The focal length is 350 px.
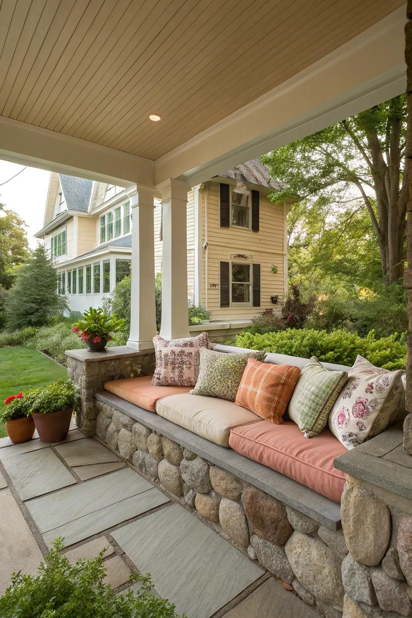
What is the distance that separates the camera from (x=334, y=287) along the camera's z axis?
8.58 metres

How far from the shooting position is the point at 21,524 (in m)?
2.11

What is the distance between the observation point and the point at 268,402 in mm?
2250

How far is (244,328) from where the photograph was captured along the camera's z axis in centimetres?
686

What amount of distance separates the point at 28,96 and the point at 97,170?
0.94m

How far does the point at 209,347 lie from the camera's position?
3478 millimetres

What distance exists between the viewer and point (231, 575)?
67.2 inches

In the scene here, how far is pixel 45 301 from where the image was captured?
32.5ft

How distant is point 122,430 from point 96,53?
280cm

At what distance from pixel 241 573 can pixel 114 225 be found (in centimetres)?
1039

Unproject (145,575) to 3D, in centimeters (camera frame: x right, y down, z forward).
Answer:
(-30, 131, 170)

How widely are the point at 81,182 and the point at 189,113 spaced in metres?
11.4

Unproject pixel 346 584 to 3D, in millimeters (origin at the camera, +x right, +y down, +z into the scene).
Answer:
(537, 1053, 1321)

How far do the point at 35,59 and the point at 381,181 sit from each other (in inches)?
279

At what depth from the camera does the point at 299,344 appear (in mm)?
3927

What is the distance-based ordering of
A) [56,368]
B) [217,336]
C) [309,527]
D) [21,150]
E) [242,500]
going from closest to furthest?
1. [309,527]
2. [242,500]
3. [21,150]
4. [56,368]
5. [217,336]

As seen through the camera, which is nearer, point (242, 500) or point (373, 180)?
point (242, 500)

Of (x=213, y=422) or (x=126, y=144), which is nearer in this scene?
(x=213, y=422)

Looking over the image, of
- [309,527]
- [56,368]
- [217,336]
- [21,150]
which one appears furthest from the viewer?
[217,336]

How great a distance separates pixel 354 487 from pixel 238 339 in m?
3.31

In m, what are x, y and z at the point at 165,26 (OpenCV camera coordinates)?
(-0.24, -1.67, 2.09)

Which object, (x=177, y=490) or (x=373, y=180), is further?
(x=373, y=180)

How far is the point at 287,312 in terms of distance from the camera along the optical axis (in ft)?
21.6
